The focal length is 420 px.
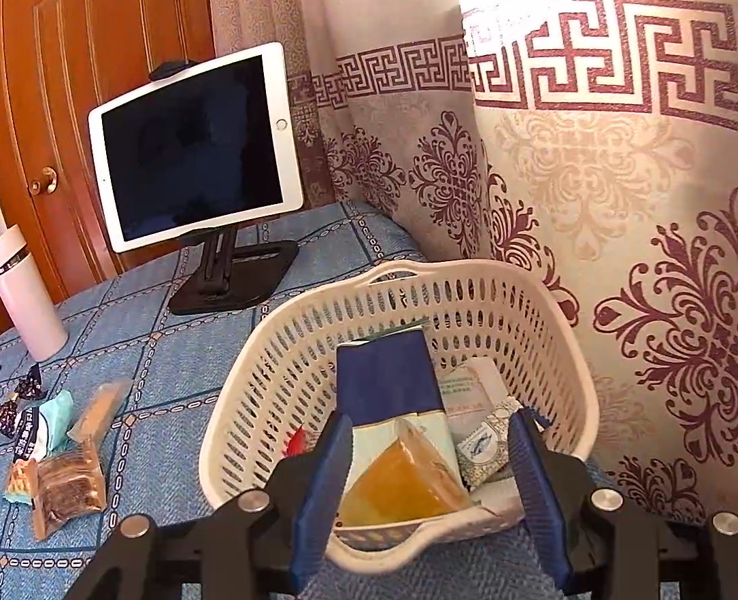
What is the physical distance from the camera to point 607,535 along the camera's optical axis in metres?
0.060

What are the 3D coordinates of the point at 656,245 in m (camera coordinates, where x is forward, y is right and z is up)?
(0.149, 0.123, 0.025)

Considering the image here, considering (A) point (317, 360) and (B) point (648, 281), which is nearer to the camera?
(B) point (648, 281)

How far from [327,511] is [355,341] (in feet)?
0.524

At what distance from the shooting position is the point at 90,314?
0.488 meters

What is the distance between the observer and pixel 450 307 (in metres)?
0.249

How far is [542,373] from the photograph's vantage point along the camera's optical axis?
0.190 metres

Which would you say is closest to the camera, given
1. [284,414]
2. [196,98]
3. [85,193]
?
[284,414]

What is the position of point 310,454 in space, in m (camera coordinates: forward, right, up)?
(0.096, -0.015, -0.037)

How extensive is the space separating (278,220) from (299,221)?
0.043m

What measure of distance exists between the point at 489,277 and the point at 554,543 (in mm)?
183

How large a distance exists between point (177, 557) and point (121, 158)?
0.432m

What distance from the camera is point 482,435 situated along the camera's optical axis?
18.1 cm

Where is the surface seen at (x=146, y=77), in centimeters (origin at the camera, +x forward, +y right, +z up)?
(79.5, -55.2, 52.6)

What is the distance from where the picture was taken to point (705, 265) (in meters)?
0.133

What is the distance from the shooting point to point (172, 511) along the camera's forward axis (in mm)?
214

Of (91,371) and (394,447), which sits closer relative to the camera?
(394,447)

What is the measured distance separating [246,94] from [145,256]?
804 mm

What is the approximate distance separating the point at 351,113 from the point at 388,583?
44.5 cm

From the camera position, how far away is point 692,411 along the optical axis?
161 millimetres

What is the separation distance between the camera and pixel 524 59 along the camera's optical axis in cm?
13.8

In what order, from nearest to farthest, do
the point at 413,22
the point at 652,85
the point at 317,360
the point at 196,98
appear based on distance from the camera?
the point at 652,85, the point at 317,360, the point at 413,22, the point at 196,98

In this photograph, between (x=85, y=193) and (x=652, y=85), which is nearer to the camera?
(x=652, y=85)
